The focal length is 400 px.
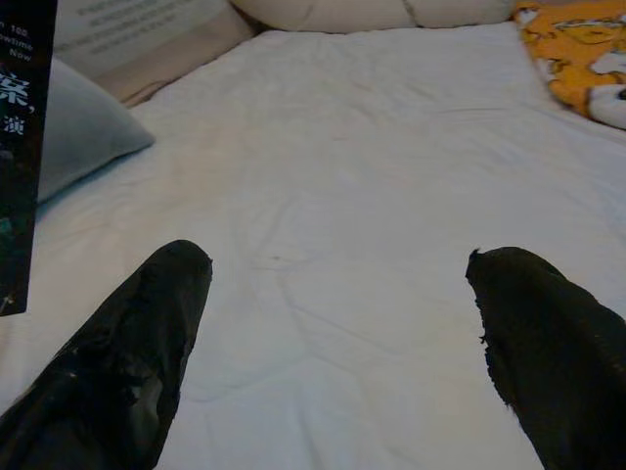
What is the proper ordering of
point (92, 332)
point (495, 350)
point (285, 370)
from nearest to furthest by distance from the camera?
point (92, 332), point (495, 350), point (285, 370)

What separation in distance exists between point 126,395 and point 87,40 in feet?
2.709

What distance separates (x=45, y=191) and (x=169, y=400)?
488 millimetres

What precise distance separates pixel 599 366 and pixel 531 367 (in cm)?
1.6

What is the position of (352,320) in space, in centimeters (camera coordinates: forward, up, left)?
(31.3, -6.9, -3.1)

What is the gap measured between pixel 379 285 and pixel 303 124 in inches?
13.60

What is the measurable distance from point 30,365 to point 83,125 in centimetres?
30.5

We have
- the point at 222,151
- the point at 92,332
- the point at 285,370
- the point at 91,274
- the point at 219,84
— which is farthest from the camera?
the point at 219,84

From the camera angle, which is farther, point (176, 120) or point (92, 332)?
point (176, 120)

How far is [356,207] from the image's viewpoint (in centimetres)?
43.0

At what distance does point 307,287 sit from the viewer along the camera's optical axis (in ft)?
1.128

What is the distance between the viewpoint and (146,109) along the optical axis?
2.352ft

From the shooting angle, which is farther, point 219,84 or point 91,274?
point 219,84

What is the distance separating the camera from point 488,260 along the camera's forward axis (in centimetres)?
9.5

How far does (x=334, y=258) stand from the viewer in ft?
1.216

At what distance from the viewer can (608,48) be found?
2.321 feet

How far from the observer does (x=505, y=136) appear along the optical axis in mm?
520

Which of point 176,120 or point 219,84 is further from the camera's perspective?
point 219,84

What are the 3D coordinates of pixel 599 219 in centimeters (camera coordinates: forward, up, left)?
(37.8, 1.3, -27.3)

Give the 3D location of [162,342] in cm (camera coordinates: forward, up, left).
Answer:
(7.2, -2.0, 2.7)

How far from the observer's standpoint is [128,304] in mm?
69

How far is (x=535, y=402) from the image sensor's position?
75 millimetres
